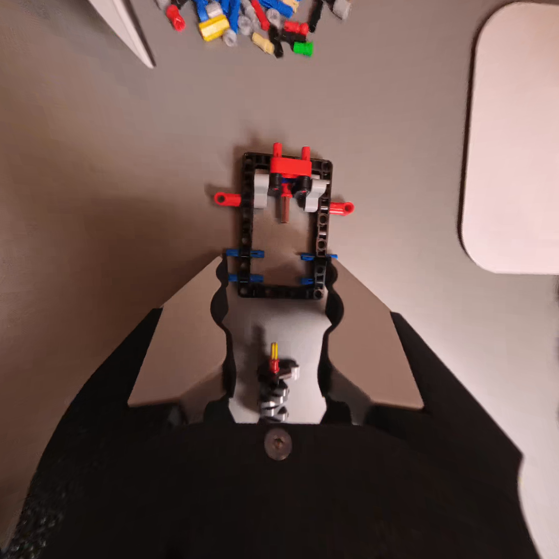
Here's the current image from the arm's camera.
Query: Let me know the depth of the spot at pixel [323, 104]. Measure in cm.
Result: I'd say 15.1 centimetres.
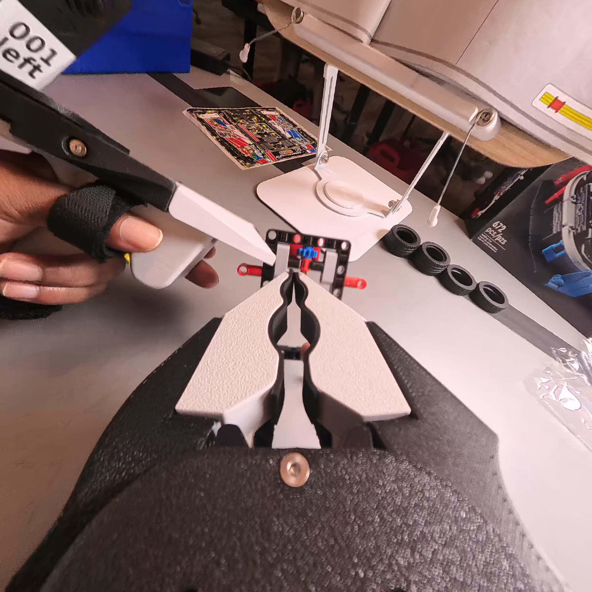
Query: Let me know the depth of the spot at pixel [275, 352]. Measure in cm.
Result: I'd say 8.1 centimetres.
